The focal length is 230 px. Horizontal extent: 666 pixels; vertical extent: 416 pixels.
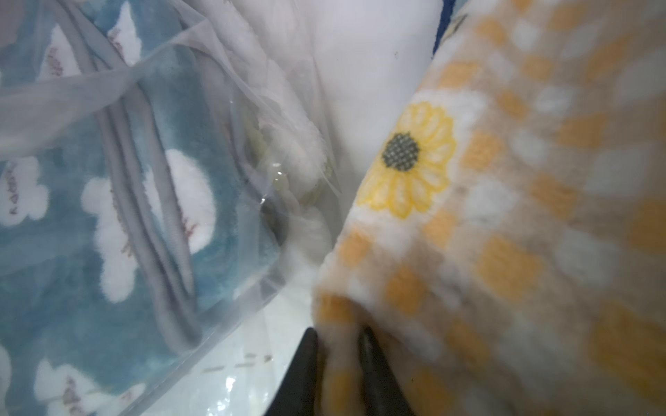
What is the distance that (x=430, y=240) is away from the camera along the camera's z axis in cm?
8.8

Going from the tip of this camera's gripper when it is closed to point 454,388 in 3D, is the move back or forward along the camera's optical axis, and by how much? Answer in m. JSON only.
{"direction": "back", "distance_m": 0.020}

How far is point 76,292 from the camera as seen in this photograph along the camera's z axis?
0.133 metres

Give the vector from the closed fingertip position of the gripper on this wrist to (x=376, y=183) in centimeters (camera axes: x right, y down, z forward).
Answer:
(1.7, -5.9, 0.2)

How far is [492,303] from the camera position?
0.256 feet

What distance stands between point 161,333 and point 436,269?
0.464 feet

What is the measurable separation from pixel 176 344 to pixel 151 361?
16 mm

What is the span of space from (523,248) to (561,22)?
8.4cm

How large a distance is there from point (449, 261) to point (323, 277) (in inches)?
1.94

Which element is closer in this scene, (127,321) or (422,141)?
(422,141)

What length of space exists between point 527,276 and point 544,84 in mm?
67

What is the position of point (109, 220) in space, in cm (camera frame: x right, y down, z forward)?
(-13.4, 0.8, 13.9)

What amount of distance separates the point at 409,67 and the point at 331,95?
0.066m

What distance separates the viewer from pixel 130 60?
0.171 metres

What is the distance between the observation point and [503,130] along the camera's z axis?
84 mm

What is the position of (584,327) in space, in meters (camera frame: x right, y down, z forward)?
(0.076, 0.035, 0.071)

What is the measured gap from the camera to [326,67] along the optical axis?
0.209 m

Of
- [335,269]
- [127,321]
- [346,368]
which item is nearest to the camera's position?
[346,368]

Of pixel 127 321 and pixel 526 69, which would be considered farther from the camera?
pixel 127 321

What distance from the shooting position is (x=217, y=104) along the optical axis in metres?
0.151

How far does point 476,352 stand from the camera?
77 mm

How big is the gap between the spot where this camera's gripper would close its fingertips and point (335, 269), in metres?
0.026

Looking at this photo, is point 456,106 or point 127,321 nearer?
point 456,106

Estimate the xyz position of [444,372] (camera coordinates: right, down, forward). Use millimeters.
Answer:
(37, 52, 78)

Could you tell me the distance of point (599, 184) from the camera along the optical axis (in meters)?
0.073

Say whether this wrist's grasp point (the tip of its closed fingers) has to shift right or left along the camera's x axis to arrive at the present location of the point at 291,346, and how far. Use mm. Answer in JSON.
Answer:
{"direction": "left", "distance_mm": 31}

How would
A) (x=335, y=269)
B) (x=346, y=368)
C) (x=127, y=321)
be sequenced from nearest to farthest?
(x=346, y=368) < (x=335, y=269) < (x=127, y=321)
